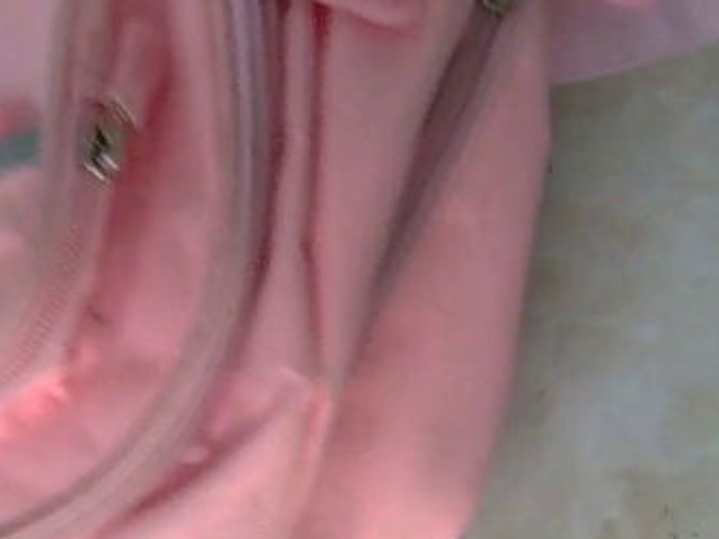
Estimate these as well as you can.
Looking through the camera, the point at (172,24) is about 20.1 centimetres away.
The segment joining the point at (172,24) and the point at (154,55) has a length of 0.9 centimetres.
Judging by eye, the point at (9,232) is 17.5 centimetres from the camera.
The range from the camera to the point at (343,479) is 21.0 centimetres.
The point at (455,488) has a depth from the camera of 22.4 centimetres.
The camera sees the point at (631,384) at a depth of 27.5 centimetres.
The distance from the camera to the point at (154,55) is 19.8 centimetres.
